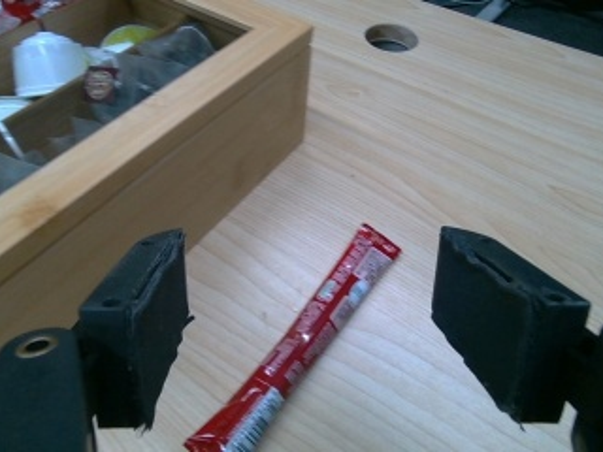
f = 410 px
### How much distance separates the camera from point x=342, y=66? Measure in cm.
35.6 cm

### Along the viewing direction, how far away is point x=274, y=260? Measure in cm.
23.7 cm

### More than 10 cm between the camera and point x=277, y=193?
yes

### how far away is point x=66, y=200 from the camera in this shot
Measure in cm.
14.5 cm

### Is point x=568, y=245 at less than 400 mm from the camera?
yes

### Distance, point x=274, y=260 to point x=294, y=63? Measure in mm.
114 mm

